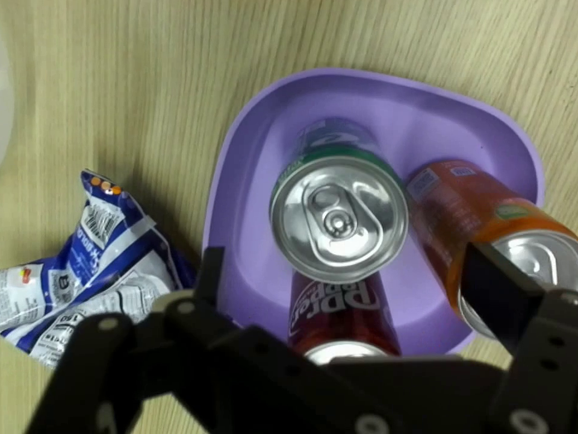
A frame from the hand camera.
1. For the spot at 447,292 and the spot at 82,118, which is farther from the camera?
Measured from the camera, the farther of the spot at 447,292 and the spot at 82,118 is the spot at 82,118.
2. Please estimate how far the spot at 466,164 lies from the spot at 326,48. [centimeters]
A string stretched from the spot at 466,164 to the spot at 326,48 would measure 10.6 cm.
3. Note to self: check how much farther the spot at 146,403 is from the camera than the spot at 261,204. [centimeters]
The camera's distance to the spot at 146,403 is greater than its distance to the spot at 261,204 by 6.8 cm.
